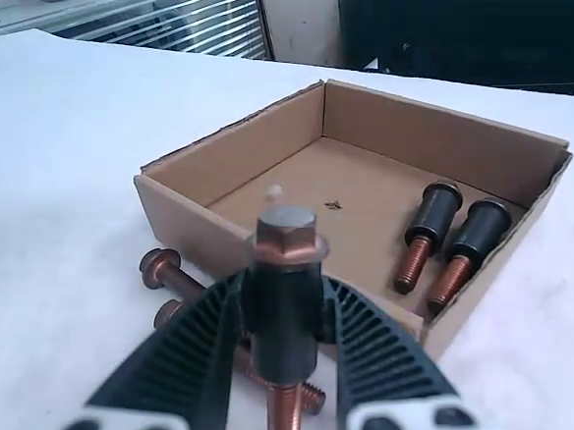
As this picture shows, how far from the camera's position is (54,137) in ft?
1.357

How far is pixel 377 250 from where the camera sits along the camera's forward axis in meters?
0.260

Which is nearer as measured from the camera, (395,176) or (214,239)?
(214,239)

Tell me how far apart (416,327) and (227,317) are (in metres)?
0.085

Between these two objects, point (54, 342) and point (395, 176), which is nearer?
point (54, 342)

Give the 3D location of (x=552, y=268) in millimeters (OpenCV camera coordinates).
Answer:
(135, 27, 227)

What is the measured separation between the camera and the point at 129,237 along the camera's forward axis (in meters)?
0.281

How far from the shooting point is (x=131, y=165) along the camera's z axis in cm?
36.0

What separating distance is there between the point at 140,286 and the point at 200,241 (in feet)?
0.140

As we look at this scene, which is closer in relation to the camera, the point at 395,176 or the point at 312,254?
the point at 312,254

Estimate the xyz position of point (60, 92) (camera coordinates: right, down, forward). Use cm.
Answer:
(-26.0, -14.1, 51.7)

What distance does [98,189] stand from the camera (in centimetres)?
33.0

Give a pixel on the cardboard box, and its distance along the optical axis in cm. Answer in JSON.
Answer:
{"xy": [443, 140], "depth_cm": 29.8}

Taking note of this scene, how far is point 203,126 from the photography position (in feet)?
1.355

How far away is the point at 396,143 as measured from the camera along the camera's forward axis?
12.88 inches

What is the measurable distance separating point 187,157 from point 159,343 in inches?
7.25

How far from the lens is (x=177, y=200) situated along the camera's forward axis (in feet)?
0.769

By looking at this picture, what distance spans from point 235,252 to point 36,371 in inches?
4.16
